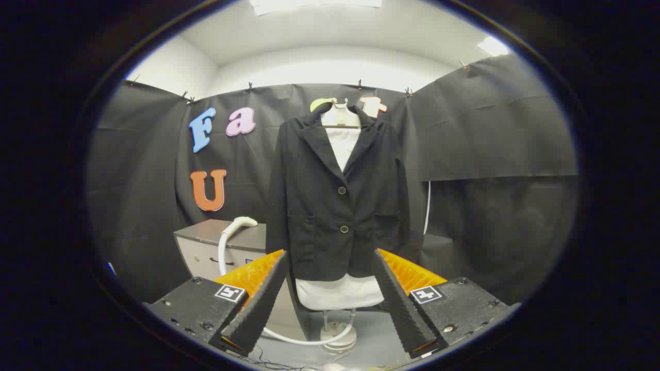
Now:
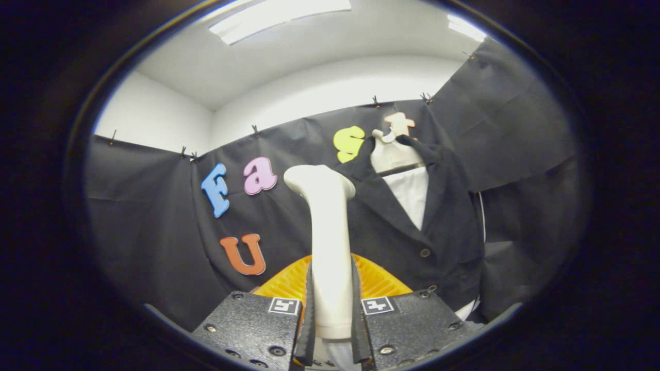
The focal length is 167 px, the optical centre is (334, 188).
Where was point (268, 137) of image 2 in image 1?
[259, 93]
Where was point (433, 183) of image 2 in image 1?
[361, 139]
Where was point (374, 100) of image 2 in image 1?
[359, 82]
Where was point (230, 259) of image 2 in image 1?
[194, 193]
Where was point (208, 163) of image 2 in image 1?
[202, 106]
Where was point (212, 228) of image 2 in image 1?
[187, 161]
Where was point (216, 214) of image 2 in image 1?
[195, 149]
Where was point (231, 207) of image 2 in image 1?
[209, 144]
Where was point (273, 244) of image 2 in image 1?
[235, 181]
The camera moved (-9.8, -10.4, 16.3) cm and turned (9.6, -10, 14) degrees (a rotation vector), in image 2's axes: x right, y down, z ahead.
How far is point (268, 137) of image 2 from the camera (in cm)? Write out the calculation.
Same point in image 1: (259, 93)
Lens distortion: too large to triangulate
Estimated depth ≈ 88.6 cm
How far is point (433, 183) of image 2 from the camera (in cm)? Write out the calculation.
Same point in image 1: (361, 139)
Lens distortion: too large to triangulate
Estimated depth ≈ 34.6 cm
